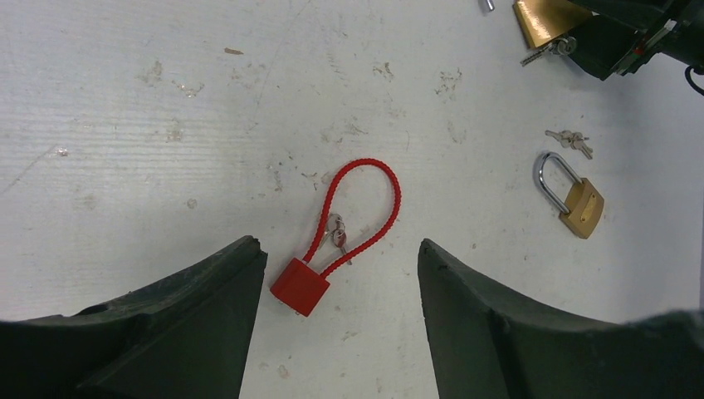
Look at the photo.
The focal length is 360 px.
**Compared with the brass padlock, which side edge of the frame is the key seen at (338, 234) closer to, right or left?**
left

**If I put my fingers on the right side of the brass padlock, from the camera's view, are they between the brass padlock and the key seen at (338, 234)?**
no

